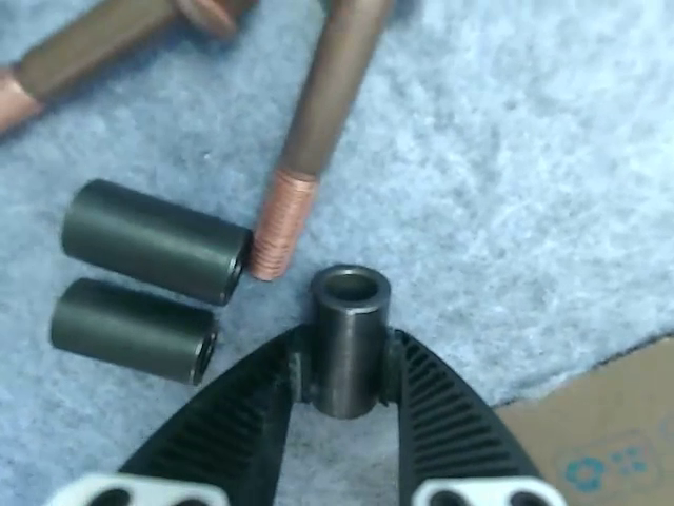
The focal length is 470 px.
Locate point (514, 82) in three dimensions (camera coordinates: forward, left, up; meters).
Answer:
(0.088, -0.031, 0.031)

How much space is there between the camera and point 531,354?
118 mm

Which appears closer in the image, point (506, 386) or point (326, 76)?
point (326, 76)

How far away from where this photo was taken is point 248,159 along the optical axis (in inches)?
3.92

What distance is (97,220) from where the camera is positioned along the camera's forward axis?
0.307 feet

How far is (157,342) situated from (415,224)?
64 mm

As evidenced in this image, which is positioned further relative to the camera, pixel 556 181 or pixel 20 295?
pixel 20 295

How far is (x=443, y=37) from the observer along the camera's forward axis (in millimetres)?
85

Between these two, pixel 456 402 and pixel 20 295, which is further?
pixel 20 295

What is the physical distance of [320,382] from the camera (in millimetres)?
109

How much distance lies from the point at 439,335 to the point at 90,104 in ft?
0.305

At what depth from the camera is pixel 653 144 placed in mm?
91

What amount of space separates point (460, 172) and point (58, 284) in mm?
101

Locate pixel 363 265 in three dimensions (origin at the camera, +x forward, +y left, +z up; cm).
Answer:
(11.0, -0.3, -0.3)

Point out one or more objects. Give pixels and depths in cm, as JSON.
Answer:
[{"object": "cardboard box", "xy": [574, 423], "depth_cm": 10.9}]

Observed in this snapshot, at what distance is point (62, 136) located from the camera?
0.101m

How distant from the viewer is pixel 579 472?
9.9 centimetres

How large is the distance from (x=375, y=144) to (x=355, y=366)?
0.154 feet
